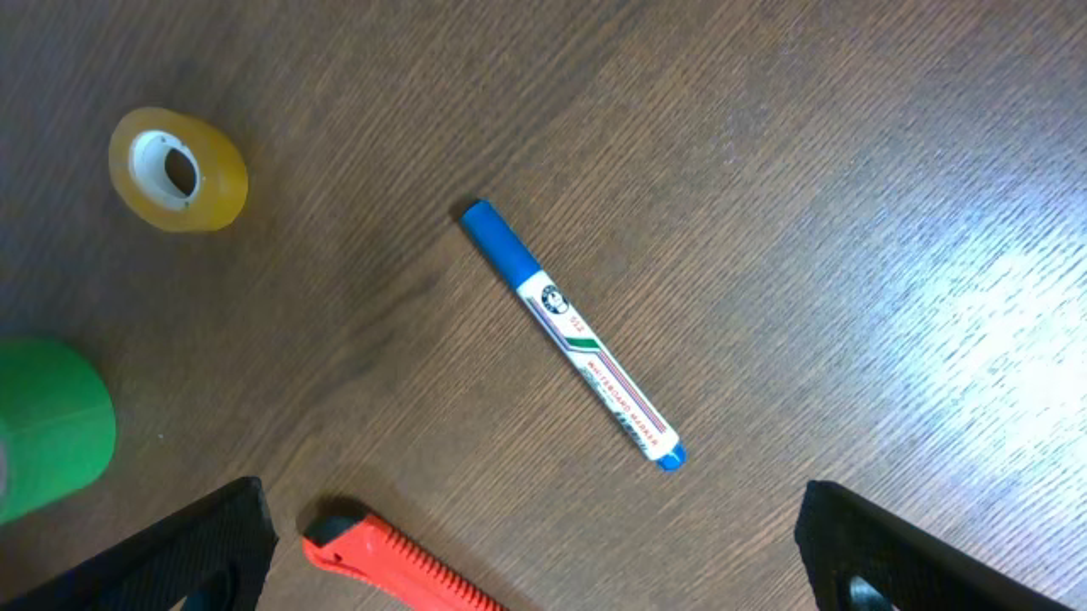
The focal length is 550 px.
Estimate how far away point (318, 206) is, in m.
0.256
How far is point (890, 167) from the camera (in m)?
0.215
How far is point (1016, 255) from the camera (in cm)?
21.2
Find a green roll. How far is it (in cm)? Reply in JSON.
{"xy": [58, 423], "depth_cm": 26.3}
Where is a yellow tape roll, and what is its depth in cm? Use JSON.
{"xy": [194, 206], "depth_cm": 24.6}
